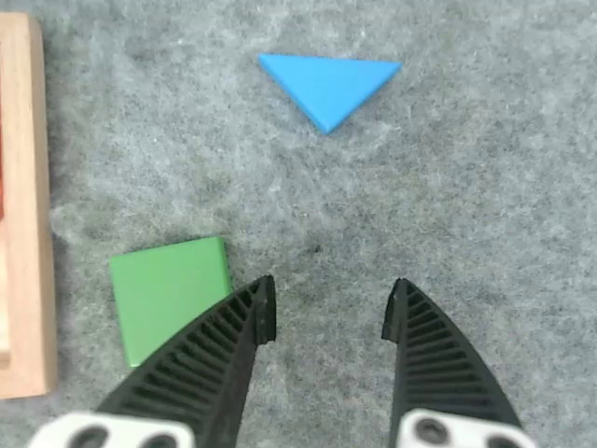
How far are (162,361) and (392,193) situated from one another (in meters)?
0.095

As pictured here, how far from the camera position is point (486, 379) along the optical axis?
0.087 metres

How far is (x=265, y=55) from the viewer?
14.2cm

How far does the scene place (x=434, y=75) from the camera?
0.152 metres

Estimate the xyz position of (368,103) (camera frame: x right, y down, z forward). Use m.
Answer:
(0.026, -0.041, 0.150)

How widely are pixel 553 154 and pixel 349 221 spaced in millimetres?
78

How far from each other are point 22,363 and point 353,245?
0.370 ft

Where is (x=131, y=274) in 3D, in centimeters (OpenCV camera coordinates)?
(-5.1, 1.8, 13.4)

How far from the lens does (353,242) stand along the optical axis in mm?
148

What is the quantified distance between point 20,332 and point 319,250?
0.099 m

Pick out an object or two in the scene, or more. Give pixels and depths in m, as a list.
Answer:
- blue triangle (328,84): 0.142 m
- green square (169,294): 0.133 m

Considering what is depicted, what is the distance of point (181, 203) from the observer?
146 millimetres

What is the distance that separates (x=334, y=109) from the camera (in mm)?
141

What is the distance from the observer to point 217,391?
8.6cm

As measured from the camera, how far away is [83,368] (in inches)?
5.57
